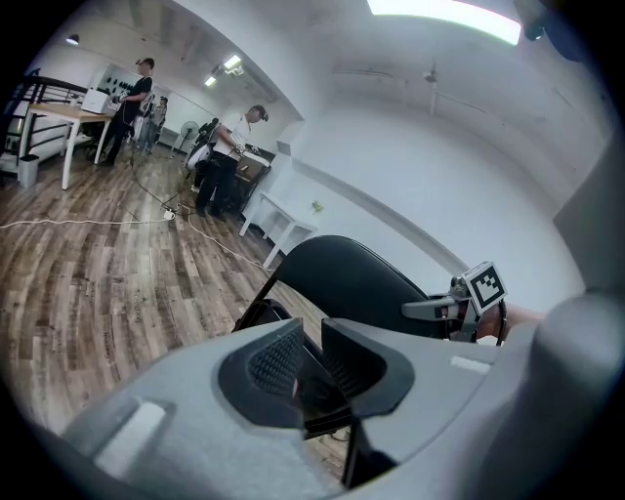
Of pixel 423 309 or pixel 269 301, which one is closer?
pixel 423 309

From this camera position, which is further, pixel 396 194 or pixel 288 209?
pixel 288 209

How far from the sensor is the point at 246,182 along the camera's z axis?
2500 mm

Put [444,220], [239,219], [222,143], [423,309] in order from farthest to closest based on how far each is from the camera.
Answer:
1. [239,219]
2. [222,143]
3. [444,220]
4. [423,309]

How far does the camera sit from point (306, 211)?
2.296 meters

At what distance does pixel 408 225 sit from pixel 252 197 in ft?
8.978

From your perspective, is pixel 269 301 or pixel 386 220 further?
pixel 386 220

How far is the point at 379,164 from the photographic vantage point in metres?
1.694

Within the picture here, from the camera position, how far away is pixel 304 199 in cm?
233.0

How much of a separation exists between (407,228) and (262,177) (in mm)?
2643

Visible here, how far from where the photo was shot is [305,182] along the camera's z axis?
235.0 cm

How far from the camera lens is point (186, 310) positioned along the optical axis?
77.6 centimetres

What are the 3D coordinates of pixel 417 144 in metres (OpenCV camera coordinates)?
(1.388, -1.362, 1.449)

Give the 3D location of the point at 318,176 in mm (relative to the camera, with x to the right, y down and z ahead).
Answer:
(114, -1147, 2227)

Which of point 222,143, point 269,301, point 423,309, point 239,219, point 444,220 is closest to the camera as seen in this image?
point 423,309

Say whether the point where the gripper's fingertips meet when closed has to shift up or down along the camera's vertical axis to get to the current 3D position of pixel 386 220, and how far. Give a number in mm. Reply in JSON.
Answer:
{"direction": "up", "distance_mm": 399}

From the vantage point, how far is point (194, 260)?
3.883ft

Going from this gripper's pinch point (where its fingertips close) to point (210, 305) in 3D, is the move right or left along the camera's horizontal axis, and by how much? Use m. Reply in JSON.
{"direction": "left", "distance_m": 0.773}

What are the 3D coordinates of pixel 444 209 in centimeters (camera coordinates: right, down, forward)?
(151.9, -43.5, 131.7)

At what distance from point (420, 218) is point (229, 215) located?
3.020 metres

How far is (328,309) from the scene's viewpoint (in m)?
0.314

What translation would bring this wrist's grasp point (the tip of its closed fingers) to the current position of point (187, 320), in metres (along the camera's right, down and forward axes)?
(-0.807, 0.422, 0.618)

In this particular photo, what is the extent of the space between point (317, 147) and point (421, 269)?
232.4cm

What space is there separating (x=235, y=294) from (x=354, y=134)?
2.603 meters

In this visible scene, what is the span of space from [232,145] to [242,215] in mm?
1460

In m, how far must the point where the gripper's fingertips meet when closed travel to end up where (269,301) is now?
0.300

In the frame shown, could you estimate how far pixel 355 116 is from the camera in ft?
6.085
